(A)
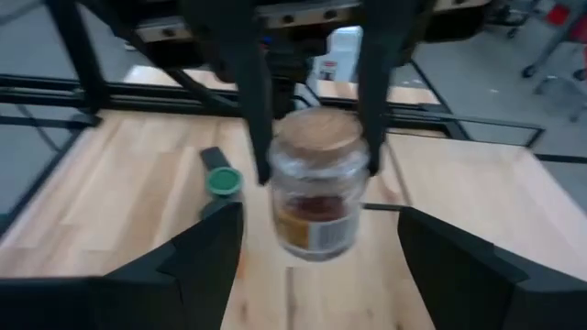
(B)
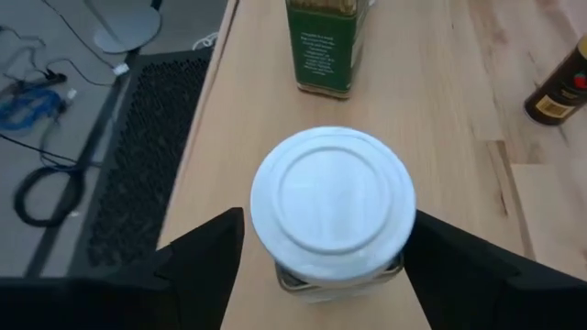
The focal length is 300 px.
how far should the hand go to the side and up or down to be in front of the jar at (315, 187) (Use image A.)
Left by 3 millimeters and up by 11 millimeters
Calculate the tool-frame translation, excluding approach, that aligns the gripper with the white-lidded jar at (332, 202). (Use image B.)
Right by 0 millimeters and up by 18 millimeters
